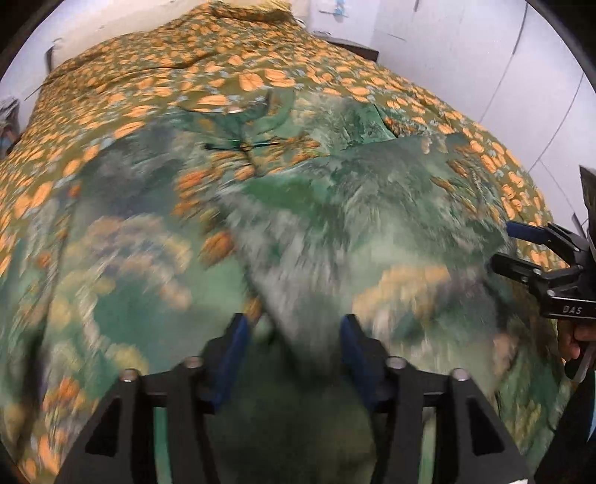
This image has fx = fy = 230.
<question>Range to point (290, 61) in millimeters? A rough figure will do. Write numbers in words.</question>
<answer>Four hundred thirty-six millimetres.</answer>
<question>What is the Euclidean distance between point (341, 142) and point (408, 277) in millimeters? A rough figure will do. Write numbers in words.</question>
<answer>One hundred sixty millimetres.</answer>
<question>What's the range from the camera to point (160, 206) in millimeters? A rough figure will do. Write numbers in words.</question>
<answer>One hundred fifty-eight millimetres.</answer>
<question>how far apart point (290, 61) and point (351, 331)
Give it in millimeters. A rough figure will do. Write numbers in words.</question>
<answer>Six hundred forty-six millimetres.</answer>
